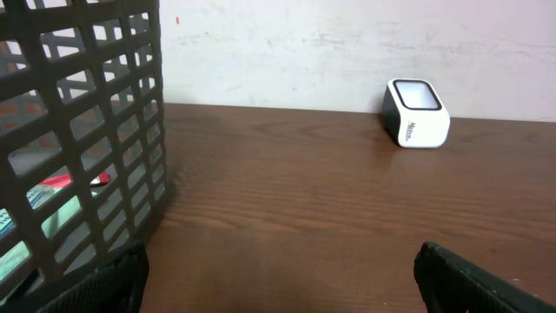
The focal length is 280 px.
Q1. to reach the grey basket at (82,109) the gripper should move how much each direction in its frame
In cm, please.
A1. left: 11.6cm, up: 2.5cm, forward: 9.0cm

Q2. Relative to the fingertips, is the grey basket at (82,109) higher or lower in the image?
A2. higher

